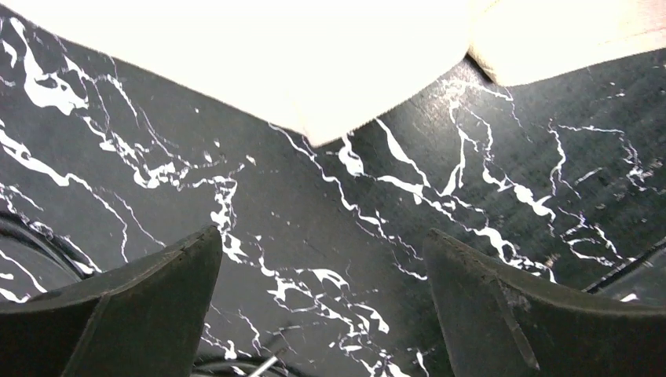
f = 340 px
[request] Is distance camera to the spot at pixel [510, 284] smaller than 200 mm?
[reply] Yes
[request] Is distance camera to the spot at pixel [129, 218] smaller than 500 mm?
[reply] Yes
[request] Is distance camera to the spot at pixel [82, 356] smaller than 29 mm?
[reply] No
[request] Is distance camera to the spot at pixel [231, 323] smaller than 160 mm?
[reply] No
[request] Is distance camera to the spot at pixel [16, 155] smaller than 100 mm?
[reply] No
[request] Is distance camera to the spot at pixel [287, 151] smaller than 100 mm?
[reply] No
